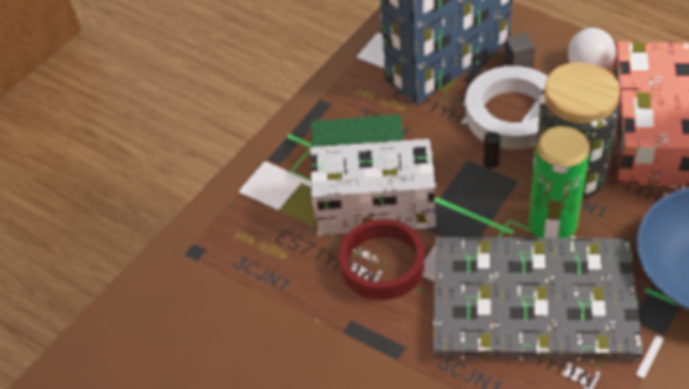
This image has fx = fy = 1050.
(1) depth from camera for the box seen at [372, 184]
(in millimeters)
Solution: 1110 mm
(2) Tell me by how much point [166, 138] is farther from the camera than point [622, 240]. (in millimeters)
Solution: 1296 mm
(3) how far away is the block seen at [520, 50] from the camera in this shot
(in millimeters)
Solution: 1268 mm
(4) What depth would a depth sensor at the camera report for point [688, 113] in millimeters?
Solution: 1149 mm
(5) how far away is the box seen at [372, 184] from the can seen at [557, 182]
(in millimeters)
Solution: 196 mm
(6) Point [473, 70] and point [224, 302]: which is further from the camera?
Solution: Point [473, 70]
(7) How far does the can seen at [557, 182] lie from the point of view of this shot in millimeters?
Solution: 1049 mm
